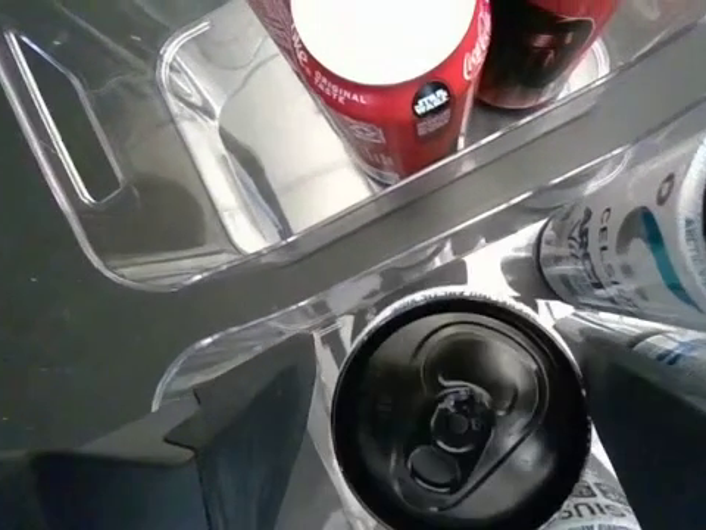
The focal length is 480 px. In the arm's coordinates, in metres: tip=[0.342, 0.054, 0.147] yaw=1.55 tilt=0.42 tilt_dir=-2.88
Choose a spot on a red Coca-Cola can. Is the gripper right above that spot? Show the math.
Red Coca-Cola can: pixel (389, 53)
Going straight down, the gripper lands at: (451, 347)
Offset right in the image ≈ -0.019 m
Offset up in the image ≈ 0.081 m
Image right, in the arm's axes = (cos(yaw), sin(yaw)) = (cos(1.55), sin(1.55)) = (0.021, 1.000)
Image up, in the arm's axes = (-sin(yaw), cos(yaw)) = (-1.000, 0.021)
Move = offset right × image right + offset up × image up = -0.019 × (0.021, 1.000) + 0.081 × (-1.000, 0.021) = (-0.081, -0.017) m
New position = tip + move = (0.342, 0.054) + (-0.081, -0.017) = (0.261, 0.037) m
Length of the move = √((-0.081)² + (-0.017)²) = 0.083 m
Lined up (within 0.02 m)? 0.083 ≥ 0.02, so no
